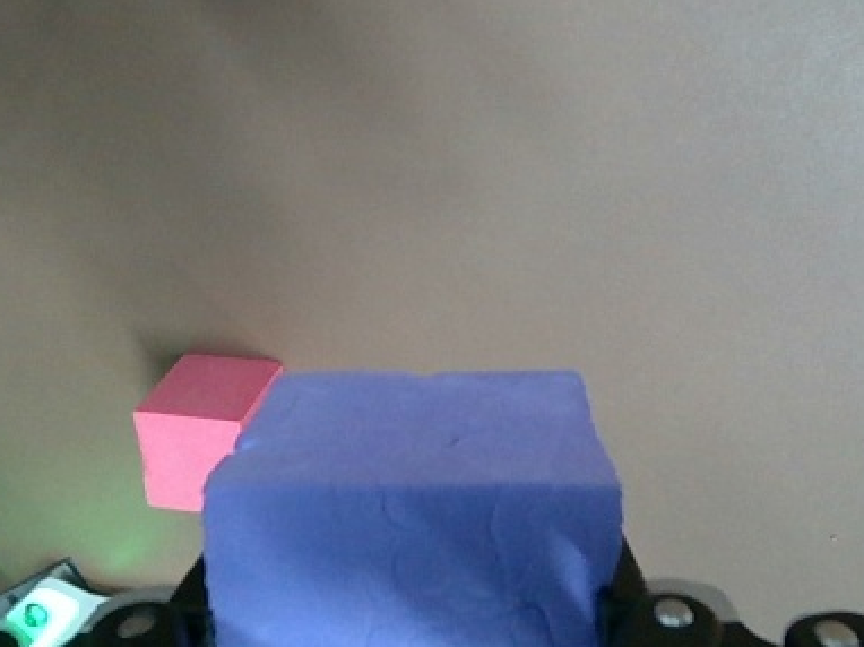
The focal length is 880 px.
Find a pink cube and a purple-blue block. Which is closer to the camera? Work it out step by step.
Pink cube: pixel (209, 397), depth ≈ 45.8 cm
Purple-blue block: pixel (415, 532), depth ≈ 11.9 cm
Depths: 11.9 < 45.8
Answer: purple-blue block
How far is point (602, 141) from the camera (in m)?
0.416
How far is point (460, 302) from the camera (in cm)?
45.7
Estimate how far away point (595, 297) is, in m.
0.444
